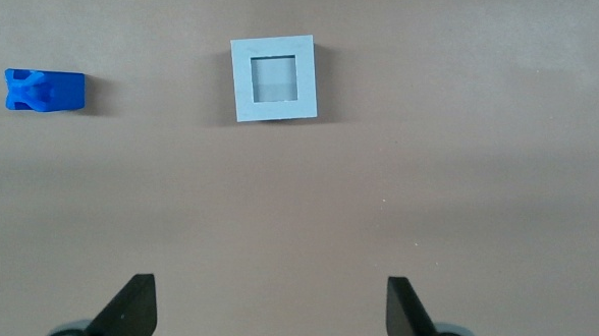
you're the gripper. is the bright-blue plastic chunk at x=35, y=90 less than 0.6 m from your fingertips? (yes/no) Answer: yes
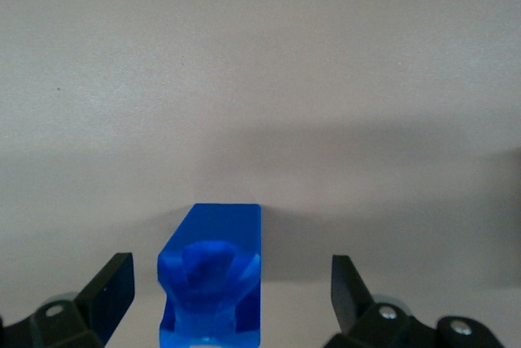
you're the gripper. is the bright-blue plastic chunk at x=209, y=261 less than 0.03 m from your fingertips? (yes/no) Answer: yes
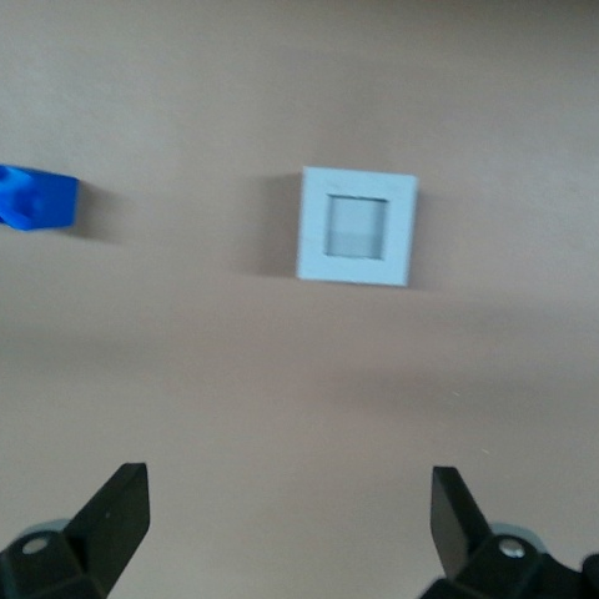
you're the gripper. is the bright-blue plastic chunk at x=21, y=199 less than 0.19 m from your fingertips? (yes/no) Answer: no
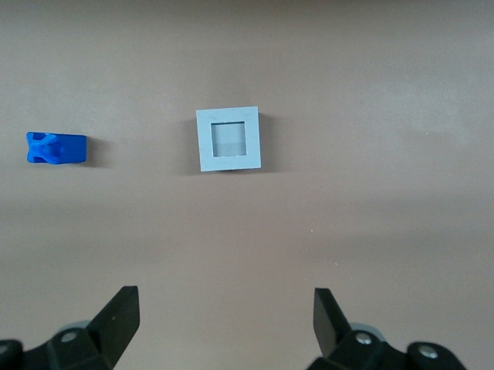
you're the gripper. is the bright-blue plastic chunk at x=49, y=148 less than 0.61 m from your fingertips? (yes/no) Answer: yes
